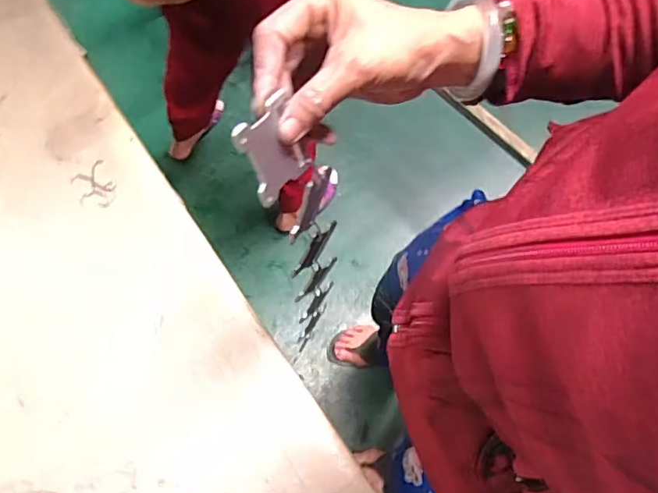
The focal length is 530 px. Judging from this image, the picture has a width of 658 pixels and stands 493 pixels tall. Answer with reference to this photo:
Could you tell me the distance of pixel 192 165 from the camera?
1474mm

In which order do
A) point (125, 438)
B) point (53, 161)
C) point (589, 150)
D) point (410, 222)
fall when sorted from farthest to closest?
point (410, 222), point (53, 161), point (125, 438), point (589, 150)

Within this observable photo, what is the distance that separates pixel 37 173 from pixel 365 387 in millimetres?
899

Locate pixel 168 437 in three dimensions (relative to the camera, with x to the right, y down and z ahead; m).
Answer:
(-0.154, 0.184, 0.512)

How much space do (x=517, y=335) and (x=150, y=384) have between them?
0.387 meters

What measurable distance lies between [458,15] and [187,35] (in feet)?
2.877

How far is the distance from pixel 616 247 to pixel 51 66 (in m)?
0.675

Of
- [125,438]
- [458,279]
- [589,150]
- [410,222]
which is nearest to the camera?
[589,150]

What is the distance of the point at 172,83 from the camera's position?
3.947 ft

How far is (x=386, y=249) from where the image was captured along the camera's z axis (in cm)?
142.5

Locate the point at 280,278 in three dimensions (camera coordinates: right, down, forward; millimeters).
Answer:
(-125, 83, 1371)

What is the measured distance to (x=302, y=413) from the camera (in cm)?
53.2

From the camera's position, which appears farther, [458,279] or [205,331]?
[205,331]

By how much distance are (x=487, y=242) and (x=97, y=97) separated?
0.544 m

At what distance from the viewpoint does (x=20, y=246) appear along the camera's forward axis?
58.3 cm

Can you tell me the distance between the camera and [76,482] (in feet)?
1.631

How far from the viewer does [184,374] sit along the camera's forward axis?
534mm

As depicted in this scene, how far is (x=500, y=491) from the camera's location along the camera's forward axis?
0.362 meters

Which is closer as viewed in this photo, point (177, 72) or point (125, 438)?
point (125, 438)

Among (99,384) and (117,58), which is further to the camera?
(117,58)

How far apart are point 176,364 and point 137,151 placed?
10.16 inches

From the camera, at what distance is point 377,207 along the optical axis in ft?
4.801

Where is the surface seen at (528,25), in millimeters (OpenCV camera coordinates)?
(115, -129, 312)
